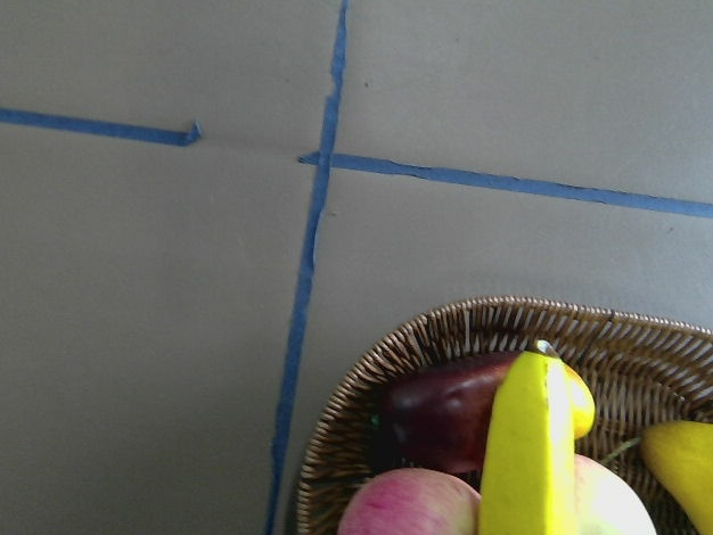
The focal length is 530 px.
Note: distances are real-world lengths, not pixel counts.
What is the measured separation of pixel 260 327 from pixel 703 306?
29.9 centimetres

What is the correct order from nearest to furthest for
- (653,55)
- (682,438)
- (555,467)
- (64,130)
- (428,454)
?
(555,467) → (428,454) → (682,438) → (64,130) → (653,55)

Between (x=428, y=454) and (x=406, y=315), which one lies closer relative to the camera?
(x=428, y=454)

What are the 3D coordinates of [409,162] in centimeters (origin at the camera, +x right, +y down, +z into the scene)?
(3.6, -7.2, 36.0)

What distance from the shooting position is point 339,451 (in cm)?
30.4

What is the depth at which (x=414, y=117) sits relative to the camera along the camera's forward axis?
364mm

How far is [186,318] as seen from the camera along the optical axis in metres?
0.340

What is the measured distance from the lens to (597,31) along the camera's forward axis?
1.248ft

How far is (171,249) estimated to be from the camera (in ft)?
1.130

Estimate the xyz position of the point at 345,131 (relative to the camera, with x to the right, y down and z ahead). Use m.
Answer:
(-0.007, -0.093, 0.361)

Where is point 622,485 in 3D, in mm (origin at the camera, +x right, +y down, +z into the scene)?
(139, 114, 275)

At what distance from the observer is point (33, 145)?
349 mm

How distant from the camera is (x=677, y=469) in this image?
299 mm

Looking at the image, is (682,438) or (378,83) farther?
(378,83)

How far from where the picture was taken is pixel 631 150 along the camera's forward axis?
1.212 ft

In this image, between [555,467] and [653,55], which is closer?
[555,467]

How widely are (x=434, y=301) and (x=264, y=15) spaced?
232 mm

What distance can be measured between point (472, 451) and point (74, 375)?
246 mm

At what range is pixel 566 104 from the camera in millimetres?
371

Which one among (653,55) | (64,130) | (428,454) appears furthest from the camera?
(653,55)

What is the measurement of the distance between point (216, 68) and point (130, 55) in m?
0.060

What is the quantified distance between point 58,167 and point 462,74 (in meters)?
0.282

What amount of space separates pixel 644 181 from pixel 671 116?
54mm
